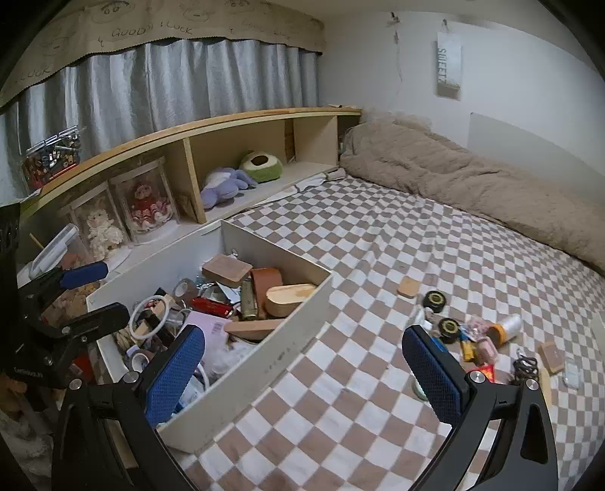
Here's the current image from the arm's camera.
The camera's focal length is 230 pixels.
Compared with the wooden headboard shelf at [227, 125], is the surface at [263, 62] farther from the camera? It may not be in the frame, in which case answer "None".
Yep.
Locate a tan block with one point. It may not be in the frame, in which case answer "None".
[409, 286]
Estimate the distance from the camera to the surface at [363, 242]. Roughly is fine. Tell me briefly.
About 586 mm.
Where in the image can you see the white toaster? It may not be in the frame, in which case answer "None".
None
Give the pixel coordinates of a white box. It may not be in the frame, in which case answer "None".
[265, 363]
Can you tell how far the surface at [359, 259] is from the camera? Roughly is fine. Tell me briefly.
Depth: 534 mm.
